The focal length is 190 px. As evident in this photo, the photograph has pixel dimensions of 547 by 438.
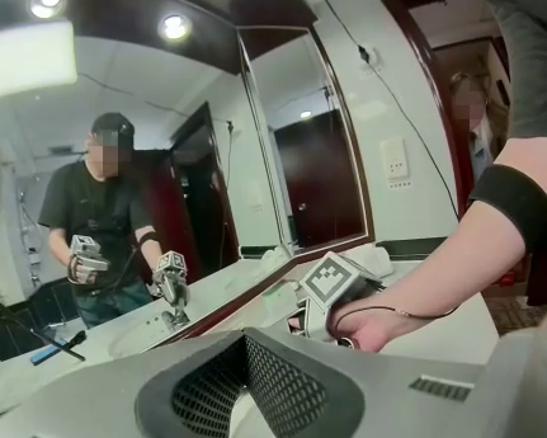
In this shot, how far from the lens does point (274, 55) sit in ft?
3.012

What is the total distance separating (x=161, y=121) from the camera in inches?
60.58

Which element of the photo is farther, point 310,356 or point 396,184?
point 396,184

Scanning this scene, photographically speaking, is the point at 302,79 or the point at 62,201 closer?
the point at 62,201

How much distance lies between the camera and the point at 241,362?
9.1 cm

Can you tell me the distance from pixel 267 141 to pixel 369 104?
0.548 m

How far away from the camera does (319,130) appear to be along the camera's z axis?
961 millimetres

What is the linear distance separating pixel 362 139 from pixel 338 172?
22.5 centimetres

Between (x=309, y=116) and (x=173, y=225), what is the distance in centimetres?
143.6

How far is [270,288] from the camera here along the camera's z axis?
580 mm

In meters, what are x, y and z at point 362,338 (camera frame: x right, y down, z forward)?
(0.117, 0.147, 0.211)

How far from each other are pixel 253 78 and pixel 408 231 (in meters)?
0.882

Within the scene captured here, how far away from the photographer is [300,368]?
0.063 metres

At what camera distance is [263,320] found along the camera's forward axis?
1.753ft

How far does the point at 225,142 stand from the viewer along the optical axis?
121.3 cm

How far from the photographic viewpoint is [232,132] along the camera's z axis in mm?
1160

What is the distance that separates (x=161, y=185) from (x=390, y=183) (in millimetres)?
1737

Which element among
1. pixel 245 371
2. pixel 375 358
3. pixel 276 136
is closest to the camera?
pixel 375 358

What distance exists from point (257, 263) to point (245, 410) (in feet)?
3.021

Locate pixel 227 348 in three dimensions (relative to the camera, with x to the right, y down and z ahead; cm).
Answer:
(-2.1, 6.5, 8.2)

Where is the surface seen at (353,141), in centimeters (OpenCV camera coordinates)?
(34.7, -33.1, 78.9)

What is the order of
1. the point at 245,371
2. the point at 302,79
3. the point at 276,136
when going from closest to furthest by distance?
the point at 245,371, the point at 302,79, the point at 276,136

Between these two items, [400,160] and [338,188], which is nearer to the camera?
[400,160]
